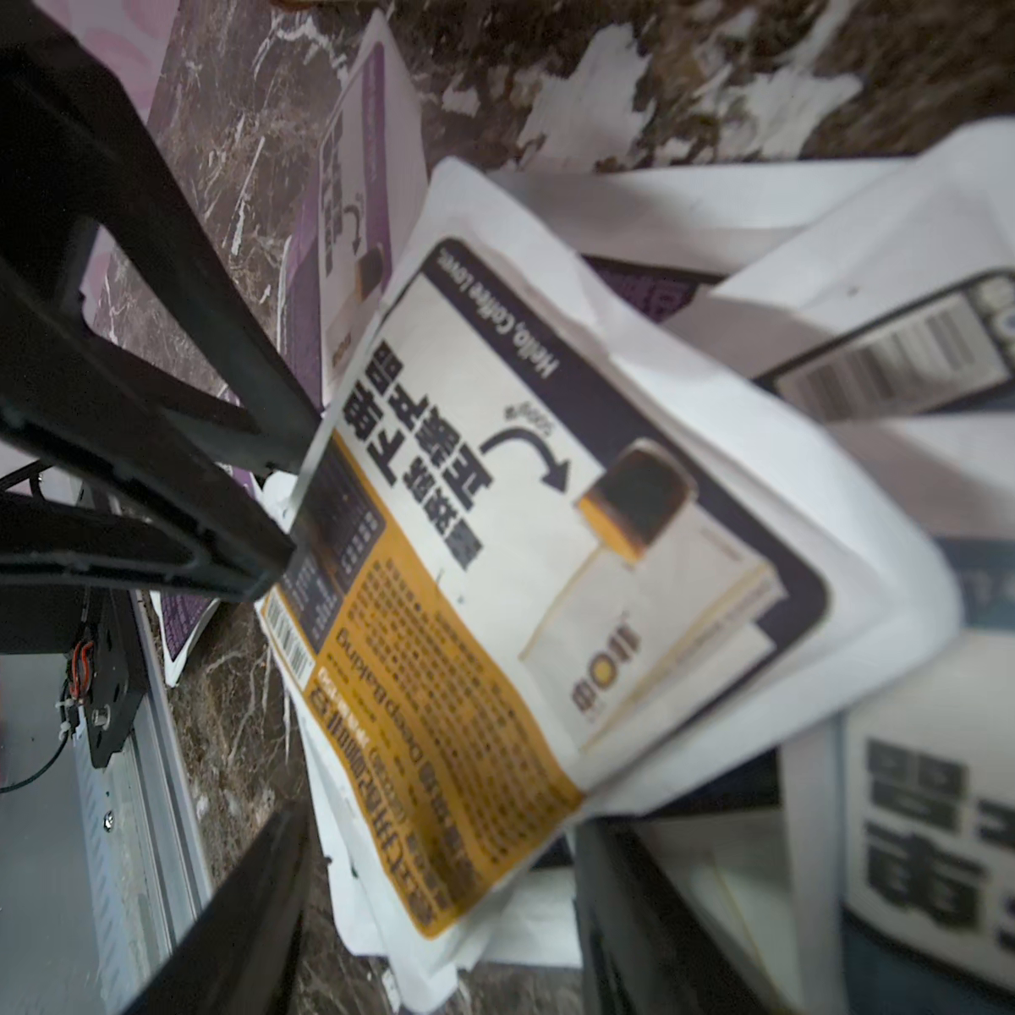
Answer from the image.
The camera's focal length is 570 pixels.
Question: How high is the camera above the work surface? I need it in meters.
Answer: About 0.107 metres

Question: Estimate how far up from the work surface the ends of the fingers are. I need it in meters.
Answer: About 0.035 metres

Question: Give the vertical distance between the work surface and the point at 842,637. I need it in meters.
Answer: About 0.031 metres

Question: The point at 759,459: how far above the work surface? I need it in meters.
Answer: About 0.034 metres

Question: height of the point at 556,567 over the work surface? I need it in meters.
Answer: About 0.038 metres

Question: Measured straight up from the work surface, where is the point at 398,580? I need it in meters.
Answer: About 0.043 metres

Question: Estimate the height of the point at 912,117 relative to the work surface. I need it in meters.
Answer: About 0.000 metres

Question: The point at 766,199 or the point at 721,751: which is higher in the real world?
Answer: The point at 721,751

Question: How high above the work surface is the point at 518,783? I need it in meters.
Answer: About 0.034 metres

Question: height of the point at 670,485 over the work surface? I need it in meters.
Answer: About 0.036 metres

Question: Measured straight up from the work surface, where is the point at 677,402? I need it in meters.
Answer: About 0.037 metres

